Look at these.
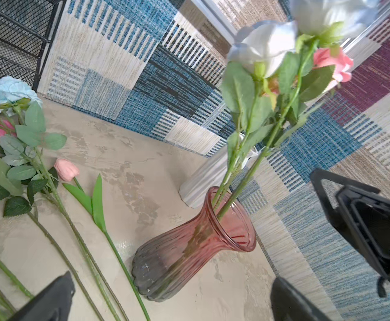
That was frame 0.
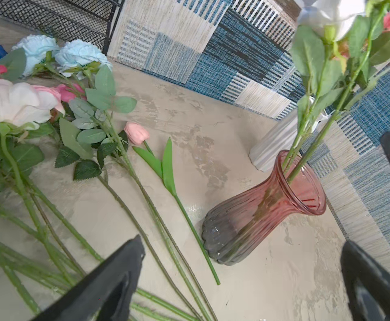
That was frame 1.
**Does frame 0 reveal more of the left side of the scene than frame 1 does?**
no

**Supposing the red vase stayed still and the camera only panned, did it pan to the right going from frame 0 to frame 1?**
no

